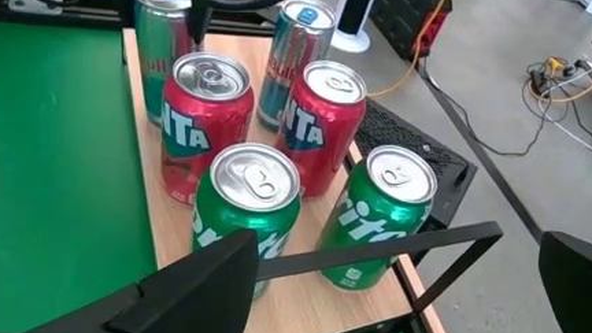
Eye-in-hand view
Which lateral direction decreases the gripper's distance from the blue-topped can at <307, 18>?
Left.
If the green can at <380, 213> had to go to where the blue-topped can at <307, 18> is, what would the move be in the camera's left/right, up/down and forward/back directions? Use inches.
Left 2 inches, up 6 inches, forward 4 inches.
